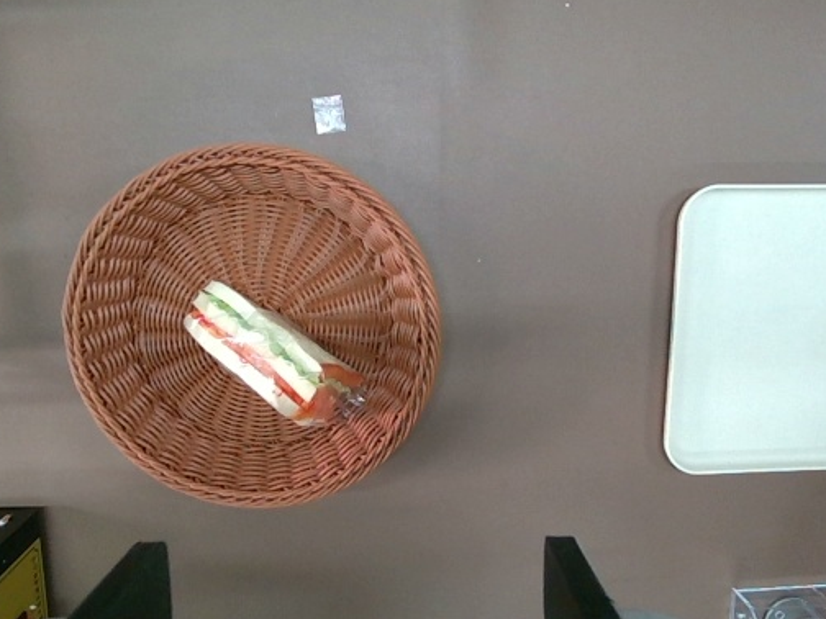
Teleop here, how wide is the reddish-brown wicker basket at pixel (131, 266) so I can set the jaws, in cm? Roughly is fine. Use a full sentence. The estimated width of the reddish-brown wicker basket at pixel (131, 266) is 30 centimetres.
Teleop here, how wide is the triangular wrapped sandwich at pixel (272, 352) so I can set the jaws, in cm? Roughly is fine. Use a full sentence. The estimated width of the triangular wrapped sandwich at pixel (272, 352) is 5 centimetres.
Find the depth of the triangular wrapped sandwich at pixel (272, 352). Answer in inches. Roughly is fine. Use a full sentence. Looking through the camera, the triangular wrapped sandwich at pixel (272, 352) is about 18 inches away.
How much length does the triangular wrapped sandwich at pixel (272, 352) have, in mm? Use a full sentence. Lengthwise, the triangular wrapped sandwich at pixel (272, 352) comes in at around 166 millimetres.
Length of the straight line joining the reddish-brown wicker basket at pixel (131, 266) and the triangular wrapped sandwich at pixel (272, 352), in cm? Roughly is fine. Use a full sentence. A string stretched from the reddish-brown wicker basket at pixel (131, 266) to the triangular wrapped sandwich at pixel (272, 352) would measure 16 centimetres.
